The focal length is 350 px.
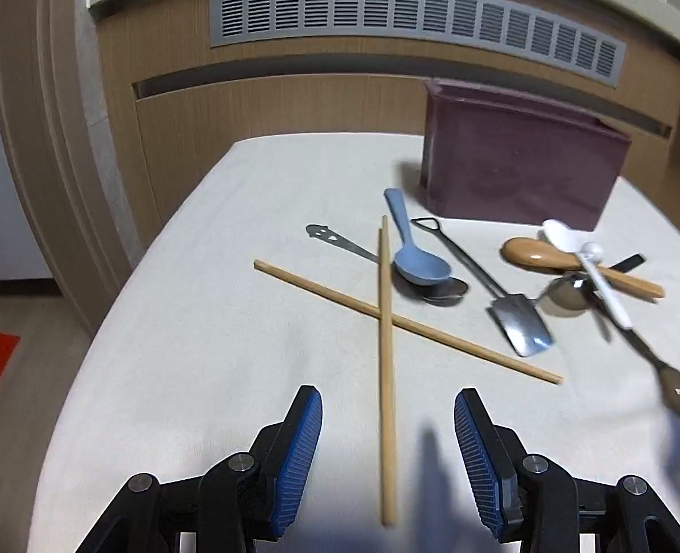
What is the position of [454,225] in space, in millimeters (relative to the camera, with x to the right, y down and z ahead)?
(93, -43, 278)

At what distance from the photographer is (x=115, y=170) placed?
0.488 m

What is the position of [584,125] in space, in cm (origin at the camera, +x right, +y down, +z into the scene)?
(18.7, -12.6, 21.0)

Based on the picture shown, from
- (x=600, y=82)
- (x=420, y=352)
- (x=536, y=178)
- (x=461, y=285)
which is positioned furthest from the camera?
(x=600, y=82)

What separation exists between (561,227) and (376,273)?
0.580 feet

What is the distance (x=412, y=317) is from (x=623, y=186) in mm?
439

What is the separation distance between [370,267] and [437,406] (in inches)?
4.34

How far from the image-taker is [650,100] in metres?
0.346

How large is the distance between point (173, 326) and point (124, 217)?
44.8 centimetres

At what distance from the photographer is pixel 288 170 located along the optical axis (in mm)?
370

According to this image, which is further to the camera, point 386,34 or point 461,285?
point 386,34

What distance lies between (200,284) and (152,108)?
388 millimetres

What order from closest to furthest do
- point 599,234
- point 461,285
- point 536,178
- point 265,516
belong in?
point 265,516 → point 461,285 → point 536,178 → point 599,234

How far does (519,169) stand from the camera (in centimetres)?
24.6

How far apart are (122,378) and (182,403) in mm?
47

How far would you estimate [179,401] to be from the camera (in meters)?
0.160

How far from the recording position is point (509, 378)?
0.541ft

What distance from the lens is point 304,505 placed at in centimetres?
12.2

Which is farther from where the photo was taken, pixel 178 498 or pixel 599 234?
pixel 599 234

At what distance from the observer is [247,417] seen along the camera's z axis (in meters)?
0.155

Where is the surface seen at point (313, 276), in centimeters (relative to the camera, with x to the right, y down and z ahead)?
(-1.8, 0.0, 23.2)

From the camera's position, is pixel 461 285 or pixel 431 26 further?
pixel 431 26

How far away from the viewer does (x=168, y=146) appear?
0.479m
